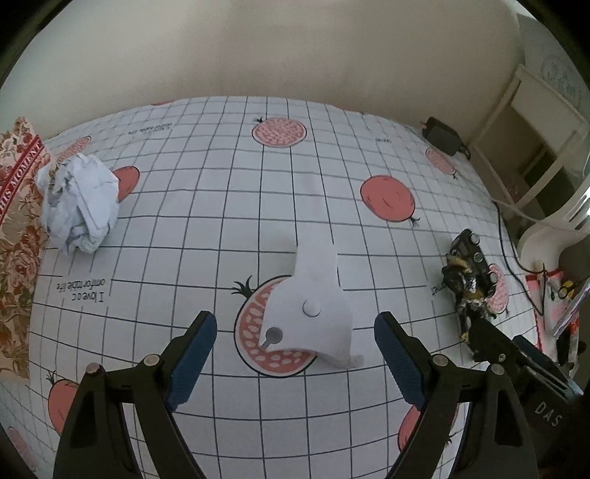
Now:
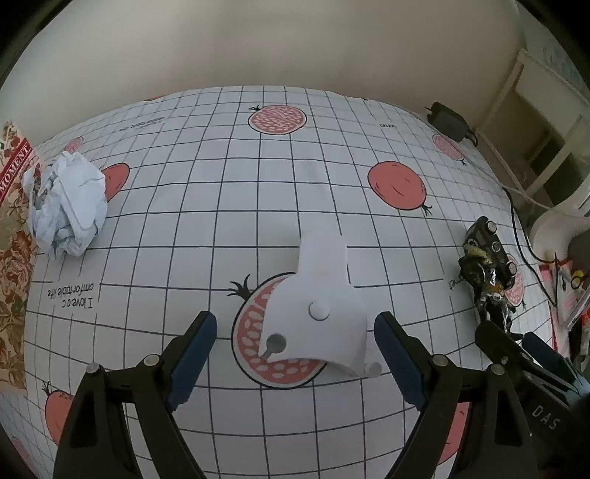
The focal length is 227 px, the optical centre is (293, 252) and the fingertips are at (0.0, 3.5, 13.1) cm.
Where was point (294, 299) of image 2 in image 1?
[290, 298]
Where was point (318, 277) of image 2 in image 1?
[312, 280]
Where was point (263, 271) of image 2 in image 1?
[264, 273]
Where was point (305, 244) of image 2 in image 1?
[301, 250]
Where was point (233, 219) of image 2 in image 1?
[237, 226]
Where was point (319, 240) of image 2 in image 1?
[314, 247]
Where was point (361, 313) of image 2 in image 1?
[349, 313]
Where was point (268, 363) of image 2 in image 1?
[266, 354]
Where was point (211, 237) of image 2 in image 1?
[217, 241]
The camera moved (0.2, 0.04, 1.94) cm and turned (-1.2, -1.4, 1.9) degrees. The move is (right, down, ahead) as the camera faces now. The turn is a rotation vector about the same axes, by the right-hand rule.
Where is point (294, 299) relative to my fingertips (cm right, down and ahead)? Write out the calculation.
Same point in image 1: (290, 298)
Lens distortion: small
Without the rotation = (290, 298) rotated by (1.2, 1.4, -1.9) degrees = (297, 293)
Shift in y = 293 - 299 = -6 px, too small to triangulate
Depth by eye ~ 11.1 cm
Right of the camera = (x - centre x) * depth / focal length = (294 - 293) * 11.1 / 227 = 0.0 cm
Down from the camera = (y - centre y) * depth / focal length = (299 - 252) * 11.1 / 227 = 2.3 cm
From the fingertips = (right, down, depth) - fingertips = (0.0, 2.3, 11.1) - (0.0, 3.5, 13.1) = (0.0, -1.2, -2.0) cm
Would closing now pinch that exact spot? maybe
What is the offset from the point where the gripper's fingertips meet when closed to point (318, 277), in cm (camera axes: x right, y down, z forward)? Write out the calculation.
Same point in image 1: (312, 280)
Lens distortion: small
Without the rotation = (312, 280) rotated by (1.2, 1.4, -1.9) degrees = (318, 275)
Shift in y = 275 - 277 = -2 px, too small to triangulate
Depth by eye ~ 12.0 cm
Right of the camera = (x - centre x) * depth / focal length = (318 - 293) * 12.0 / 227 = 1.3 cm
Down from the camera = (y - centre y) * depth / focal length = (277 - 252) * 12.0 / 227 = 1.3 cm
From the fingertips = (right, down, depth) - fingertips = (1.3, 1.3, 12.0) - (0.0, 3.5, 13.1) = (1.3, -2.2, -1.1) cm
Would closing now pinch that exact spot? no
